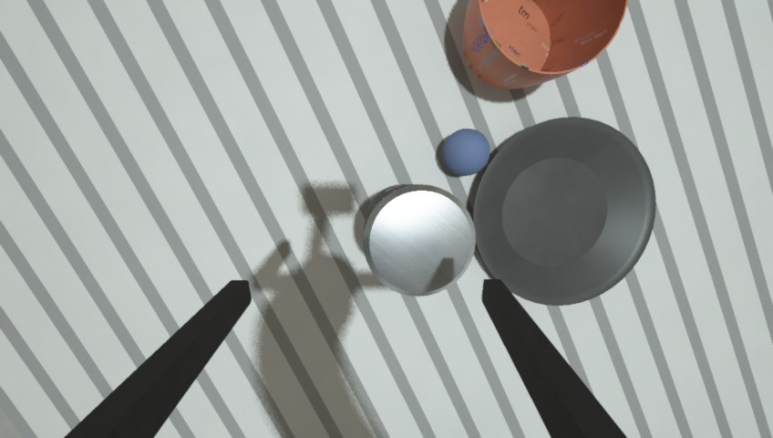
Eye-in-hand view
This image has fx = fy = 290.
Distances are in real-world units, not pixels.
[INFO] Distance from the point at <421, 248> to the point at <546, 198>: 18.5 cm
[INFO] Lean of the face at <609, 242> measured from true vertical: 62 degrees
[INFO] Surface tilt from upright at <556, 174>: 90 degrees
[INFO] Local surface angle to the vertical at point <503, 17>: 90 degrees
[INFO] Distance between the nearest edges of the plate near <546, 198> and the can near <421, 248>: 3.0 cm
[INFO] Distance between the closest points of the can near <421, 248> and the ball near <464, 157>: 2.8 cm
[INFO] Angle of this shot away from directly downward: 8 degrees
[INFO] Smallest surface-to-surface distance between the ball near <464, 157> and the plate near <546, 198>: 0.5 cm
